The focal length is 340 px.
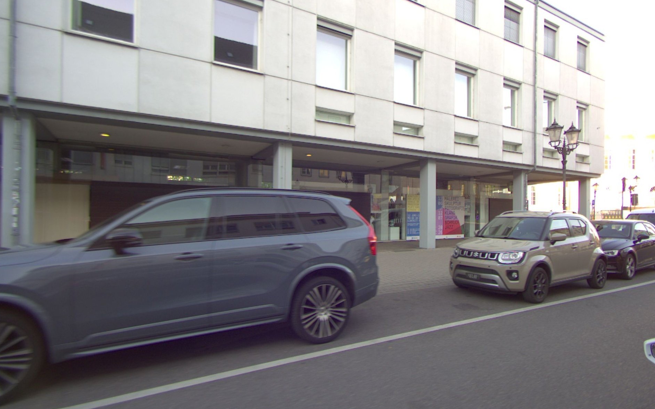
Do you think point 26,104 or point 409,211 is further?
point 409,211

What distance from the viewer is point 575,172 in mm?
18962

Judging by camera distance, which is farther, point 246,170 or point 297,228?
point 246,170

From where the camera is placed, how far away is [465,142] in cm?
1423

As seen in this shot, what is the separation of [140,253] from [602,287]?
27.1ft

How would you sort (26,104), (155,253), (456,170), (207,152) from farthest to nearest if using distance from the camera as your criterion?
(456,170)
(207,152)
(26,104)
(155,253)

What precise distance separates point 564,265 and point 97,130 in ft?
38.1

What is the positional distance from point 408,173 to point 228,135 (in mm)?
11661

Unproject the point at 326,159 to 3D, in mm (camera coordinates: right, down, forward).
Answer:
(-48, -1817, 14288)

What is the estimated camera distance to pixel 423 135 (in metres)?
13.1

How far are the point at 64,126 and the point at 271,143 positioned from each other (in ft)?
17.8

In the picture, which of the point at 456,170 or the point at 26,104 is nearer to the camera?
the point at 26,104

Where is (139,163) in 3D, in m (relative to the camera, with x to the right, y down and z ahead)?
(-6.38, -1.35, 11.61)

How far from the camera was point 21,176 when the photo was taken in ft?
25.0

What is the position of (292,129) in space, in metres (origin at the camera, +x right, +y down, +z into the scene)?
(-1.08, -2.21, 10.40)

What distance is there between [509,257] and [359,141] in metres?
6.92

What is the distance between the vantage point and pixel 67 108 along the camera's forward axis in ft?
25.7

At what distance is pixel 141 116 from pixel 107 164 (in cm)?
379

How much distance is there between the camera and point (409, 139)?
12.7m

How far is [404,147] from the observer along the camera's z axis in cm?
1279

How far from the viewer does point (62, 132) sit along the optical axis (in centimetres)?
963

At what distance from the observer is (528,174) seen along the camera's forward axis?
20.0 meters

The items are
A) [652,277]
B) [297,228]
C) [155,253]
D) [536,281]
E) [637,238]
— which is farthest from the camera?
[637,238]
